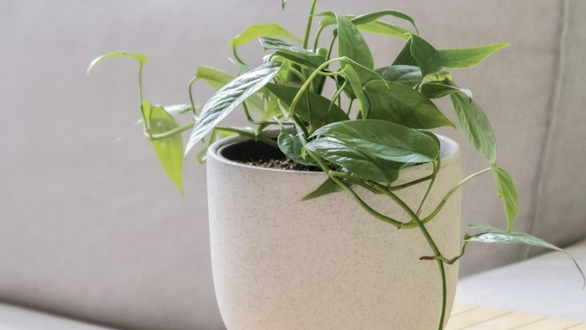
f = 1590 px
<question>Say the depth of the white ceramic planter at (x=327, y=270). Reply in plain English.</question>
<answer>Around 95.7 centimetres.</answer>
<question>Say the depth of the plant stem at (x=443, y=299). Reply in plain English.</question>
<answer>Roughly 92.4 centimetres.</answer>
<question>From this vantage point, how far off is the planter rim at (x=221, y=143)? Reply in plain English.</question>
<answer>103.0 centimetres.</answer>
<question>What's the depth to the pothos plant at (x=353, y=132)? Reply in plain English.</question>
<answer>Looks like 90.9 centimetres.</answer>
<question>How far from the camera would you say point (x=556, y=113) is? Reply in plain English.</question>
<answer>Close to 129.5 centimetres.</answer>
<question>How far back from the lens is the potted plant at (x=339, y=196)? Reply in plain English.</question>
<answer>It's 94.7 centimetres away.</answer>
